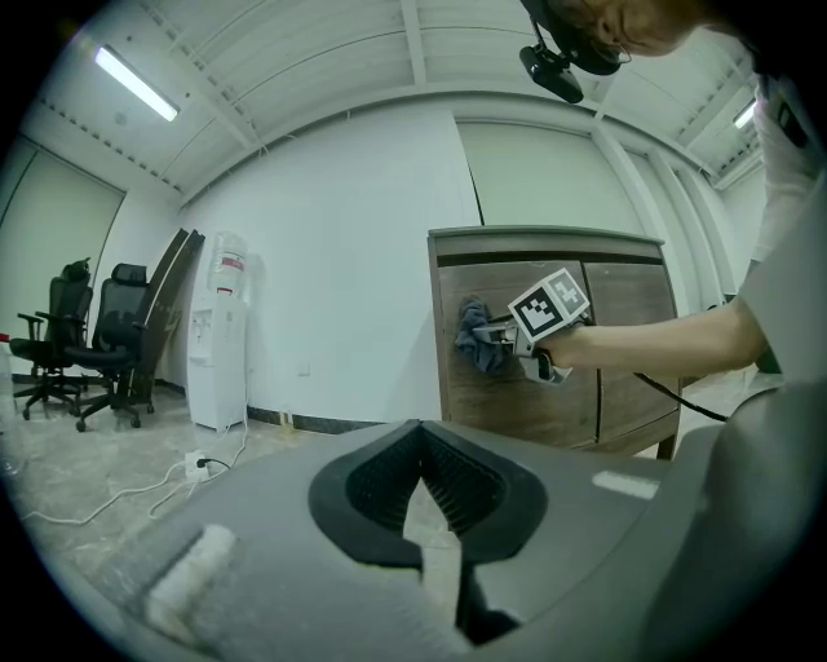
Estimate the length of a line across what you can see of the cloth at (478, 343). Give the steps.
Actual size ≈ 15.2 cm
Endpoints: (461, 303), (491, 374)
Size in pixels = √((491 - 461)² + (374 - 303)²) = 77 px
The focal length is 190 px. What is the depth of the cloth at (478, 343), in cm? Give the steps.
Distance from the camera = focal length · actual size / size in pixels = 190 · 15.2 / 77 = 37.5 cm
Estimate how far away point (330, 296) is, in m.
1.025
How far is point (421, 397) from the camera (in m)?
0.908
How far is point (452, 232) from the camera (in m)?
0.414
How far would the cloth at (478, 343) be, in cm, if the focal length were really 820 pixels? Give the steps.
Distance from the camera = focal length · actual size / size in pixels = 820 · 15.2 / 77 = 161.9 cm
